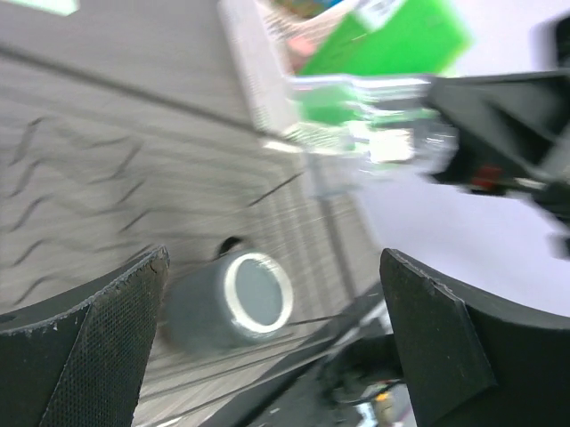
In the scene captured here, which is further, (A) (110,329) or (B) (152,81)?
(B) (152,81)

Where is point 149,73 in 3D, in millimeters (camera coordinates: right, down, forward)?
(-186, -194, 472)

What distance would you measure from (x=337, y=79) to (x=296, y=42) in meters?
0.523

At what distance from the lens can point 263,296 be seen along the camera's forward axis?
31.0 cm

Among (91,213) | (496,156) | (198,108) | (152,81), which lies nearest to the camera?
(496,156)

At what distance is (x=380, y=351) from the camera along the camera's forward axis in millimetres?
492

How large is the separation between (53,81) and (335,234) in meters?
0.467

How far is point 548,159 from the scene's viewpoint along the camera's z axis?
0.190m

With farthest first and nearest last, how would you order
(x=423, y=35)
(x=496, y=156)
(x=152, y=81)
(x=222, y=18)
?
1. (x=222, y=18)
2. (x=423, y=35)
3. (x=152, y=81)
4. (x=496, y=156)

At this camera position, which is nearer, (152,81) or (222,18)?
(152,81)

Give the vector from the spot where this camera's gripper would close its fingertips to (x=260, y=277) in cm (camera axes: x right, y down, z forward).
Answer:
(-2.0, 3.8, 16.7)

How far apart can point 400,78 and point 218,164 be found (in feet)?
1.087

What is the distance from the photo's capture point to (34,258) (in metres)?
0.293

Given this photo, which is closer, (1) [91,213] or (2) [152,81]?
(1) [91,213]

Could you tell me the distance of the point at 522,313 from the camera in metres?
0.080

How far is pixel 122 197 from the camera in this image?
0.373 metres

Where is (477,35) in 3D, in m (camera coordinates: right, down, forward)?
(0.345, -0.324, 0.621)

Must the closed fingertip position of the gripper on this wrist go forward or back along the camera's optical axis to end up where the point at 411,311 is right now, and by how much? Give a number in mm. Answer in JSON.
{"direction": "back", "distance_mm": 29}

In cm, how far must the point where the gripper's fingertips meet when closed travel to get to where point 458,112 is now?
13.6

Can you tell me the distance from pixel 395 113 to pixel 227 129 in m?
0.378

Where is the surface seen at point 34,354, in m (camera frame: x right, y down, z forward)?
(-0.049, 0.027, 0.067)

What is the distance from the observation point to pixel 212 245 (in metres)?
0.431

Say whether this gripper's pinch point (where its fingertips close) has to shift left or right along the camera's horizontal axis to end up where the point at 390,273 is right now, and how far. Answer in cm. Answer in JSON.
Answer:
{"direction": "right", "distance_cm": 4.6}

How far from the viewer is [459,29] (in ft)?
1.884

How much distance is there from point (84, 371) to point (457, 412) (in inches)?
3.73

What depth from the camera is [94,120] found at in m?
0.386

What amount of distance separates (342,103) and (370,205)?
1.972ft
